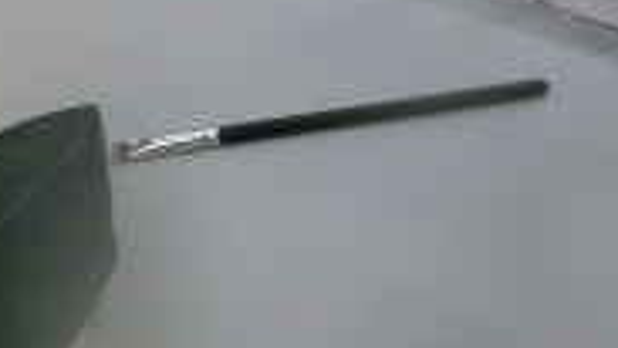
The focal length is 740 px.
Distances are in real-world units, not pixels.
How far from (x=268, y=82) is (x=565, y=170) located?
114mm

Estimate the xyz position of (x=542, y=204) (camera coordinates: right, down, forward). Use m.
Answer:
(0.069, 0.009, 0.213)

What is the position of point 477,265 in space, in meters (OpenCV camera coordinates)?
(0.047, 0.025, 0.201)

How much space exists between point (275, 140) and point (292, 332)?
0.077m

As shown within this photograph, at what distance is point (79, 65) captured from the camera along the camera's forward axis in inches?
11.89

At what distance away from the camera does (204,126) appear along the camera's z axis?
0.263 meters

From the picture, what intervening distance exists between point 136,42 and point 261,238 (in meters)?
0.128

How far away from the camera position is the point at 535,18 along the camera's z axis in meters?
0.284

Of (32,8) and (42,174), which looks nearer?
(42,174)

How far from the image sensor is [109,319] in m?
0.208

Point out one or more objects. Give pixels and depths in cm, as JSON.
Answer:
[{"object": "brush", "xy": [339, 123], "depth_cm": 25.1}]

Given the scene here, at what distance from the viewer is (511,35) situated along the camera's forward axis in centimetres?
27.8

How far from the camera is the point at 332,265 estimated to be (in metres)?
0.209

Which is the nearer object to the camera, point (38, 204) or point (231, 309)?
point (38, 204)

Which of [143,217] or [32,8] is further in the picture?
[32,8]

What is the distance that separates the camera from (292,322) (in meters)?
0.198

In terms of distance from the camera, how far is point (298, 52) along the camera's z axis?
0.289 metres

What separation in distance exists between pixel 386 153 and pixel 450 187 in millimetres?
26
